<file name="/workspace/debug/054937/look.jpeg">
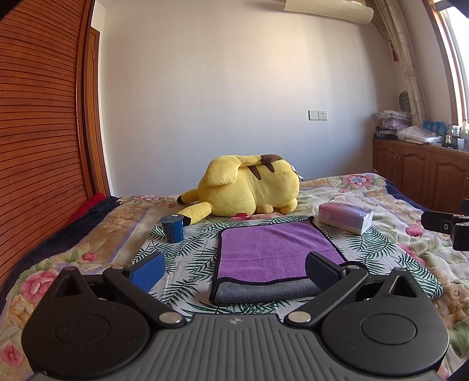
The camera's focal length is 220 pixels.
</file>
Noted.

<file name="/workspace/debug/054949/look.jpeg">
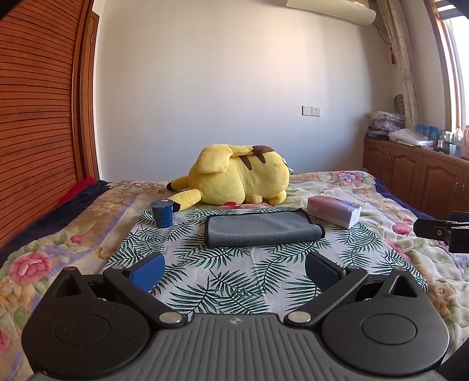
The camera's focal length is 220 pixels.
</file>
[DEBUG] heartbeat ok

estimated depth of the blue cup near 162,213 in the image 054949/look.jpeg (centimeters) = 55
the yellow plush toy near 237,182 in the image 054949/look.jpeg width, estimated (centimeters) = 21
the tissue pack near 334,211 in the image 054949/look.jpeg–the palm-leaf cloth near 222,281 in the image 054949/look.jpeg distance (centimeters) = 38
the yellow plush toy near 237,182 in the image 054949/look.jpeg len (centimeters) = 46
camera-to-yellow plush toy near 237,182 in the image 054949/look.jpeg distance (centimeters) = 77
